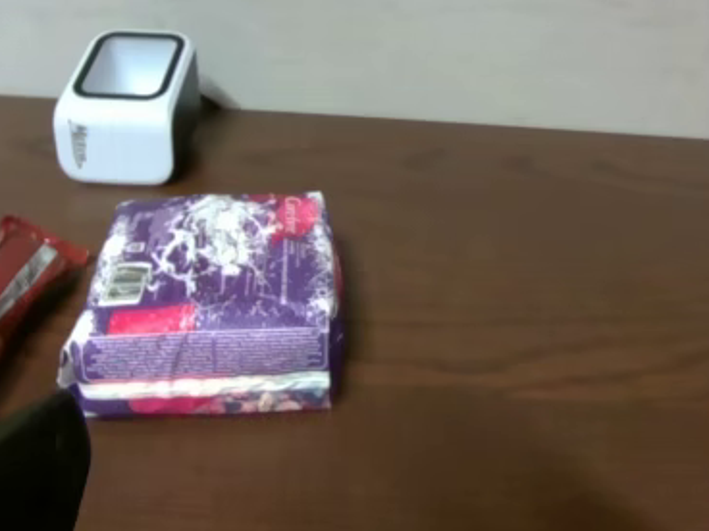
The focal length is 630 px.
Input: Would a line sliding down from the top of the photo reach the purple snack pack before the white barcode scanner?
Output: no
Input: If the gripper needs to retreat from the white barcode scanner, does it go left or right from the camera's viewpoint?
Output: right
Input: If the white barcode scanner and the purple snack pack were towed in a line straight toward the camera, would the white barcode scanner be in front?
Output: no
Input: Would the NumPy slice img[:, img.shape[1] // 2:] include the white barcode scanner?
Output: no
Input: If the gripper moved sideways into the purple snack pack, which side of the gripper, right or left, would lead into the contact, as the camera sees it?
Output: left
